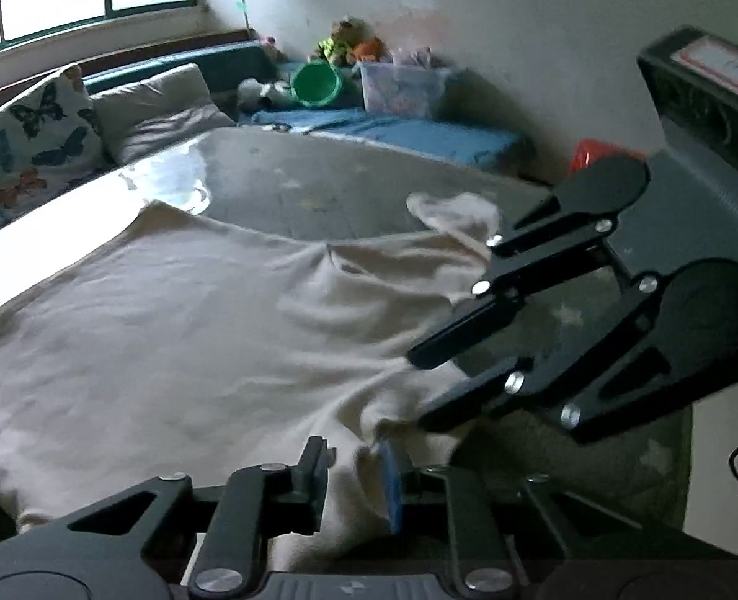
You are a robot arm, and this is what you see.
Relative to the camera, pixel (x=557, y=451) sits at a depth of 21.1 cm.
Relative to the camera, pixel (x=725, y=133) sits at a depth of 12.0 cm.
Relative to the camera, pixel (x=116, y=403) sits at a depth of 23.0 cm.
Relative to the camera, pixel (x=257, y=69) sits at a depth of 224.7 cm.
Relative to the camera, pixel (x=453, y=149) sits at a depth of 160.1 cm.
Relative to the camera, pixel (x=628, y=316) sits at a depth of 14.9 cm.
